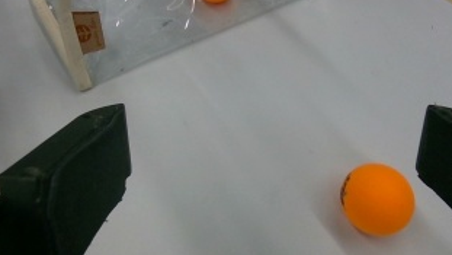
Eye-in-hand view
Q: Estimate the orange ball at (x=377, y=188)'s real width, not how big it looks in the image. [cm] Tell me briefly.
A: That'd be about 3.7 cm.
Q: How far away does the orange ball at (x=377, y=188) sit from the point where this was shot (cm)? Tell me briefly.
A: 16.9 cm, roughly.
